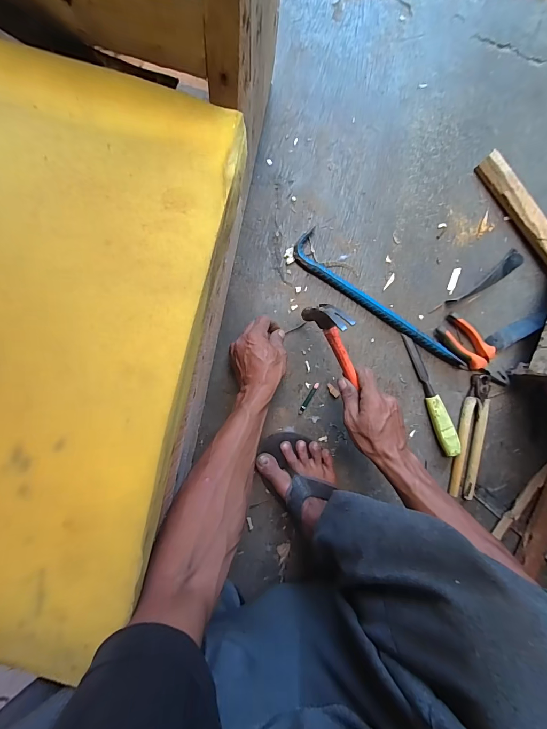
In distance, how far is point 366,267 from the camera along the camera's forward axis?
56.9cm

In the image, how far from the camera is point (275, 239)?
55.8cm

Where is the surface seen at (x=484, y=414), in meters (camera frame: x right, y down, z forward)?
(0.368, 0.088, 0.585)

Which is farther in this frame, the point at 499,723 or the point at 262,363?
the point at 262,363

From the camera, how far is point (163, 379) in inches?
10.52

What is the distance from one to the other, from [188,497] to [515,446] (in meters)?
0.59

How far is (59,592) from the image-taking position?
26.3 centimetres

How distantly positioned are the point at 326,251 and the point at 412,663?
518 millimetres

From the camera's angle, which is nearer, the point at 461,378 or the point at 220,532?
the point at 220,532

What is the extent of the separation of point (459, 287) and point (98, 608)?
0.64 m

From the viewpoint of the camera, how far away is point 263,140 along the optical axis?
21.42 inches

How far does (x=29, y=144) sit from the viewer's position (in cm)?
26.3

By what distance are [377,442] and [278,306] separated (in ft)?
0.88

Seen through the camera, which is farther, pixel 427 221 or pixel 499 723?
pixel 427 221

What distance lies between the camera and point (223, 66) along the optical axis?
26.5cm

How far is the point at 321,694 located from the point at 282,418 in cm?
34.2

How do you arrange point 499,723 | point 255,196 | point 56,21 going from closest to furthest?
point 499,723 → point 56,21 → point 255,196

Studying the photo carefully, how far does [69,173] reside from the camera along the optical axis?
0.870 ft

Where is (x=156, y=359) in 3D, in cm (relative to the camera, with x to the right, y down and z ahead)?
(-9.4, -0.4, 26.9)

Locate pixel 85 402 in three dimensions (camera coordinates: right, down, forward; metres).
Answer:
(-0.152, 0.031, 0.270)

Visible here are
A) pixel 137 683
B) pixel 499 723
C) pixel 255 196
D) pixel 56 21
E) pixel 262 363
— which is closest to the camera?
pixel 499 723

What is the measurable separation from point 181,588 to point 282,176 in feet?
1.89

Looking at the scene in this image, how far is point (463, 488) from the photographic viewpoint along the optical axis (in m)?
0.60
